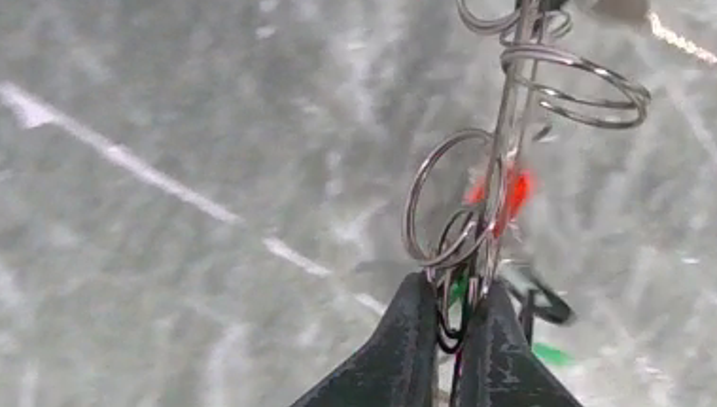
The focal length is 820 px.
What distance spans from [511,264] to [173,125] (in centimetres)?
14.4

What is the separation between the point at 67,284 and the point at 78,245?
16 mm

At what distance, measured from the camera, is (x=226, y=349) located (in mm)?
335

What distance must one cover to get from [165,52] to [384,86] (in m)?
0.09

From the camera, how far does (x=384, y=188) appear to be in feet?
1.08

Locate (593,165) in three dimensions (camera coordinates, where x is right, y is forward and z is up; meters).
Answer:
(0.098, 0.329, 0.016)

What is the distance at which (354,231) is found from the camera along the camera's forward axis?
33.2cm

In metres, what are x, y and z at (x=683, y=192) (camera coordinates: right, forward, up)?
(0.138, 0.329, 0.005)

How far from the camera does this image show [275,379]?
336 mm

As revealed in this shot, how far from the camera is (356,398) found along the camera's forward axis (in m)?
0.09

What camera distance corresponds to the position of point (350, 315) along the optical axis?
33.4cm

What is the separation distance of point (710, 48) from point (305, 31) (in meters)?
0.17

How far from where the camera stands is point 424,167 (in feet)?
1.07

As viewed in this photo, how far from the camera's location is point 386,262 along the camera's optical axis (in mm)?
332

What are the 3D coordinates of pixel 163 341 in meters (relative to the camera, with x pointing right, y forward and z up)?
(-0.074, 0.335, -0.054)

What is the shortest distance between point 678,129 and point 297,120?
6.18 inches

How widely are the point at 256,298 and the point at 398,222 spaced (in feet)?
0.21

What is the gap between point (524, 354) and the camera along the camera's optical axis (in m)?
0.10
